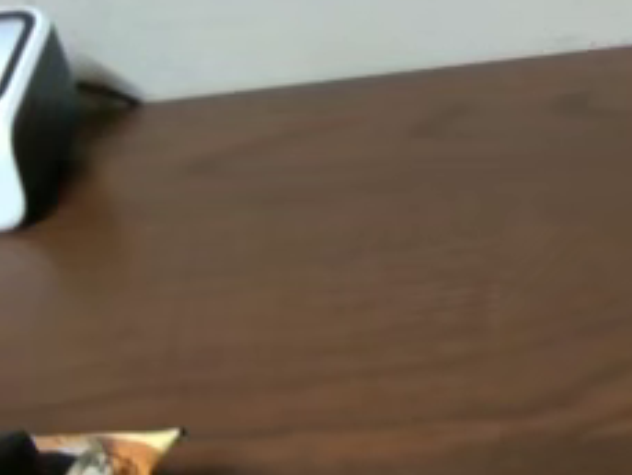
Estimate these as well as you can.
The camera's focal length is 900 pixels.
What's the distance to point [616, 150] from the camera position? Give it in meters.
0.46 m
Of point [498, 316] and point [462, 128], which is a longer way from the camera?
Point [462, 128]
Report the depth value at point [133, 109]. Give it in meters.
0.63 m
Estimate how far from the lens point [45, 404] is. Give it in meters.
0.39 m
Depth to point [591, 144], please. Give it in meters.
0.47 m
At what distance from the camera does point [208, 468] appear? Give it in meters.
0.34 m
